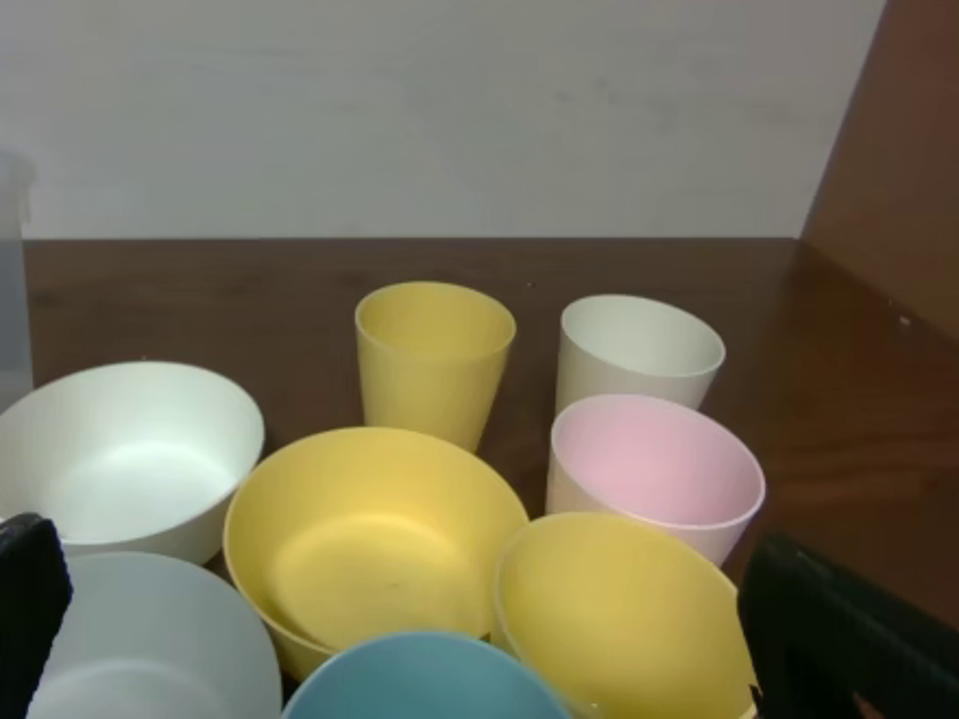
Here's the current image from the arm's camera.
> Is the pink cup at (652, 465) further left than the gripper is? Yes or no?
No.
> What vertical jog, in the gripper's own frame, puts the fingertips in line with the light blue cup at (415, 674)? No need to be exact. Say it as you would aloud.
Down ten centimetres.
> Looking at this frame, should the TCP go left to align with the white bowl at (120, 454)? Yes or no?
Yes.
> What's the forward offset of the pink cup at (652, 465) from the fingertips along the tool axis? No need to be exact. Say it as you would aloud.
Eighteen centimetres.
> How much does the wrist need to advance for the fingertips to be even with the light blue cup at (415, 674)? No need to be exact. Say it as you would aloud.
Six centimetres.
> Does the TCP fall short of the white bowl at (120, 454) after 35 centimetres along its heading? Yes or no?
No.
